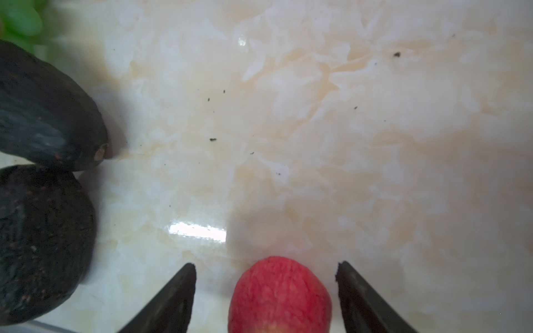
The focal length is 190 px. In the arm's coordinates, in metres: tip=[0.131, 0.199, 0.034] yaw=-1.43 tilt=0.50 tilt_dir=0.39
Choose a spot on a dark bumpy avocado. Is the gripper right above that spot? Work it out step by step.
Dark bumpy avocado: pixel (47, 211)
Spot straight below the gripper: (264, 263)
Offset right in the picture ≈ -0.125 m
Offset up in the picture ≈ 0.026 m
Picture right, in the arm's axes = (cos(yaw), sin(yaw)) = (cos(-1.43), sin(-1.43)) = (0.140, -0.990)
Picture up, in the arm's axes = (-sin(yaw), cos(yaw)) = (0.990, 0.140)
Move = offset right · picture right + offset up · picture up = -0.125 · (0.140, -0.990) + 0.026 · (0.990, 0.140) = (0.008, 0.127) m
Target = tip + move = (0.131, 0.199) + (0.008, 0.127) = (0.139, 0.326) m
Length of the move = √(0.008² + 0.127²) = 0.127 m
Lined up (within 0.02 m)? 0.127 ≥ 0.02, so no
